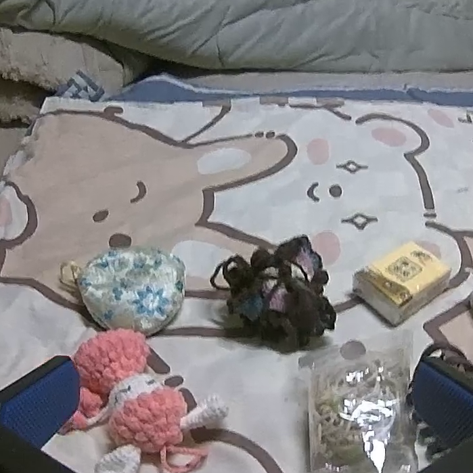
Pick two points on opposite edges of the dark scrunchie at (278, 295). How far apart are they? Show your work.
Real size ≈ 8.3 cm
Edge pixels: (229, 314), (327, 283)
Size in pixels = √((327 - 229)² + (314 - 283)²) = 103 px
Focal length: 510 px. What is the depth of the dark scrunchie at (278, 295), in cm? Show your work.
Distance from the camera = focal length · real size / size in pixels = 510 · 8.3 / 103 = 41.1 cm
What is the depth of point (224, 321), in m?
0.424
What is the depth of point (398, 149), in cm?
61.7
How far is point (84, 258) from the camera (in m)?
0.487
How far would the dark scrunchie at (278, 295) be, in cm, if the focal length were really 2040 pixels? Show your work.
Distance from the camera = focal length · real size / size in pixels = 2040 · 8.3 / 103 = 164.4 cm
